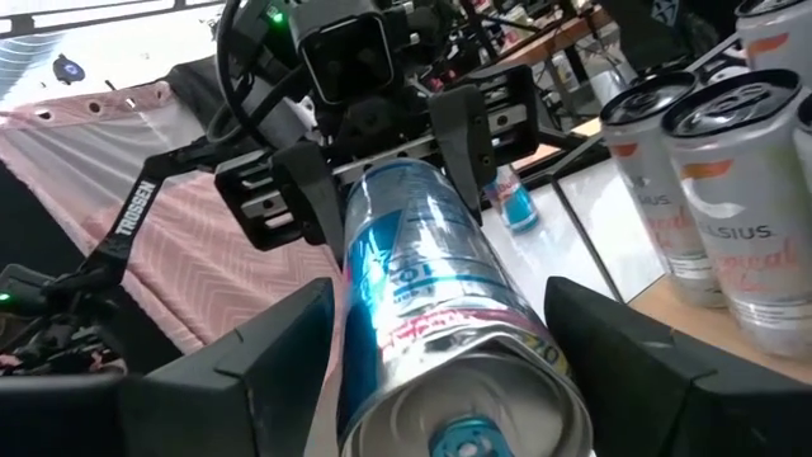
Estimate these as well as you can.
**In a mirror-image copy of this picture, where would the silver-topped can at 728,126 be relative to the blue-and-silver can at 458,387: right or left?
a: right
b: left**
b

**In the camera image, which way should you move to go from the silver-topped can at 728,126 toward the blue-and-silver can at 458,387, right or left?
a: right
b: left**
b

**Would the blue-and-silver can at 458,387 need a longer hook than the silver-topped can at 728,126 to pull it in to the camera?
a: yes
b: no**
b

